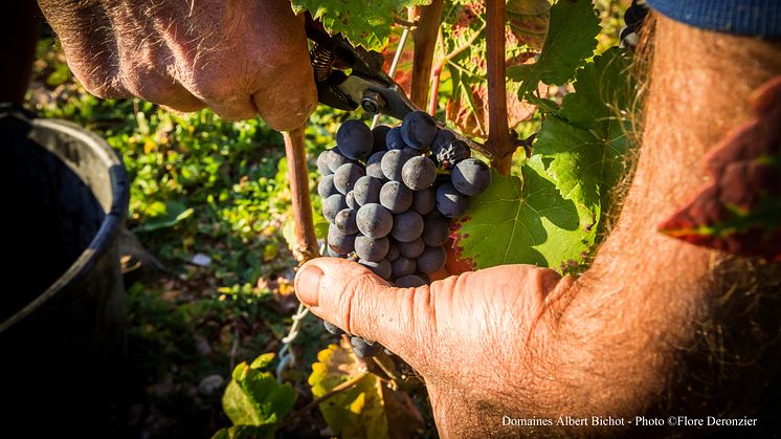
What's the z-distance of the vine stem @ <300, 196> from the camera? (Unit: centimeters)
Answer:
40.2cm
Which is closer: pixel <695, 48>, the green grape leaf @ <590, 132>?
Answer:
Pixel <695, 48>
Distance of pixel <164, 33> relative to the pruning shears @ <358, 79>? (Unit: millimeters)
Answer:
83mm
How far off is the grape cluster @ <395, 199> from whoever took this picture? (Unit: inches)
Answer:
13.8in
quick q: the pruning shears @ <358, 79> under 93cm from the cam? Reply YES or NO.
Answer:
YES
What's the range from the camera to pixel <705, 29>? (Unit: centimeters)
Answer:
24.8cm
